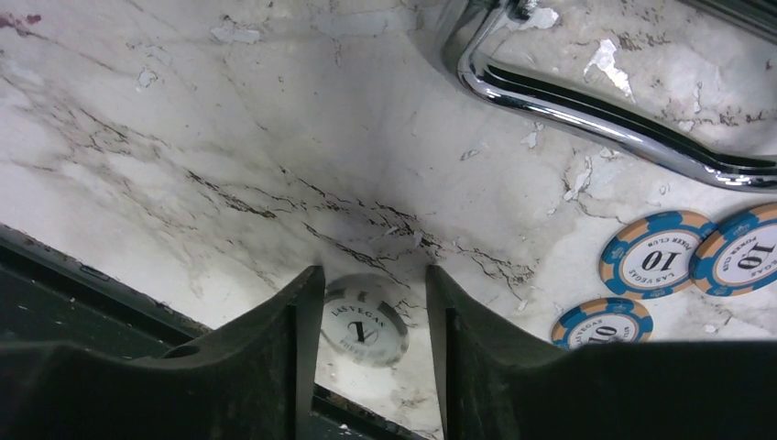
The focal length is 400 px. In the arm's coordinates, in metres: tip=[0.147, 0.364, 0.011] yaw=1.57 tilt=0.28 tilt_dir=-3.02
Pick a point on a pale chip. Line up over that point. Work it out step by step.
Pale chip: at (364, 323)
Spot straight below the gripper: (376, 270)
Gap right in the image ≈ -0.006 m
Gap up in the image ≈ -0.024 m
Image right, in the arm's axes = (cos(yaw), sin(yaw)) = (cos(1.57), sin(1.57)) = (0.001, 1.000)
Image up, in the arm's axes = (-sin(yaw), cos(yaw)) = (-1.000, 0.001)
Move = gap right × image right + gap up × image up = -0.006 × (0.001, 1.000) + (-0.024) × (-1.000, 0.001) = (0.024, -0.006) m
New position = tip + move = (0.147, 0.364) + (0.024, -0.006) = (0.171, 0.358) m
Length of the move = √(0.024² + (-0.006)²) = 0.025 m
Lined up to begin with (within 0.02 m)? 0.025 ≥ 0.02, so no
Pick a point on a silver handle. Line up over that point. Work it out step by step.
Silver handle: at (596, 119)
Spot straight below the gripper: (376, 270)
Gap right in the image ≈ 0.060 m
Gap up in the image ≈ 0.063 m
Image right, in the arm's axes = (cos(yaw), sin(yaw)) = (cos(1.57), sin(1.57)) = (0.001, 1.000)
Image up, in the arm's axes = (-sin(yaw), cos(yaw)) = (-1.000, 0.001)
Move = gap right × image right + gap up × image up = 0.060 × (0.001, 1.000) + 0.063 × (-1.000, 0.001) = (-0.063, 0.060) m
New position = tip + move = (0.147, 0.364) + (-0.063, 0.060) = (0.084, 0.424) m
Length of the move = √((-0.063)² + 0.060²) = 0.087 m
Lined up to begin with (within 0.02 m)? 0.087 ≥ 0.02, so no
